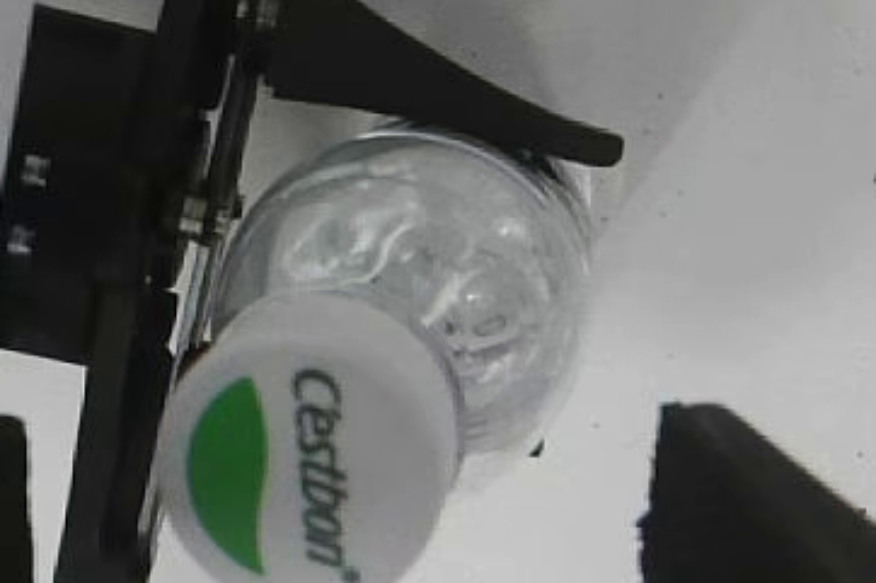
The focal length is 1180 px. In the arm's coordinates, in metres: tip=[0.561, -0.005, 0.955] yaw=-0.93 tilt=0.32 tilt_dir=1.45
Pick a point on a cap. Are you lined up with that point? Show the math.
Cap: pixel (296, 480)
Spot straight below the gripper: (344, 498)
Gap right in the picture: about -0.005 m
Gap up in the picture: about 0.002 m
Picture right, in the arm's axes = (cos(yaw), sin(yaw)) = (cos(-0.93), sin(-0.93)) = (0.598, -0.802)
Picture up, in the arm's axes = (-sin(yaw), cos(yaw)) = (0.802, 0.598)
Move = gap right * picture right + gap up * picture up = -0.005 * (0.598, -0.802) + 0.002 * (0.802, 0.598) = (-0.001, 0.005) m
New position = tip + move = (0.561, -0.005) + (-0.001, 0.005) = (0.560, 0.000) m
Distance to move = sqrt((-0.001)^2 + 0.005^2) = 0.005 m
Lined up (within 0.02 m)? 0.005 < 0.02, so yes
